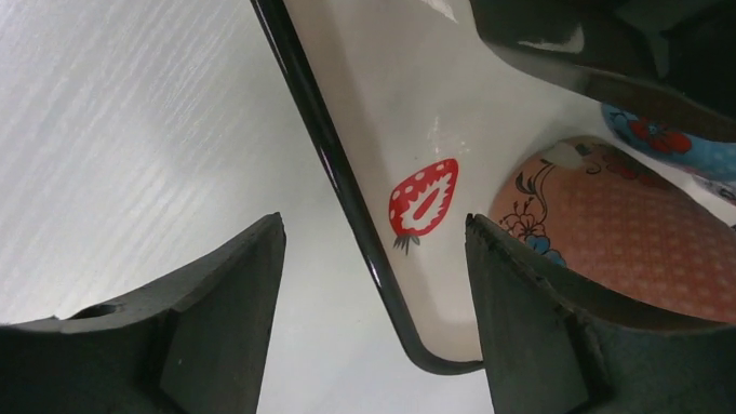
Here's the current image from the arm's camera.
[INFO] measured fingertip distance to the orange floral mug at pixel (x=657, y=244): 4 inches.
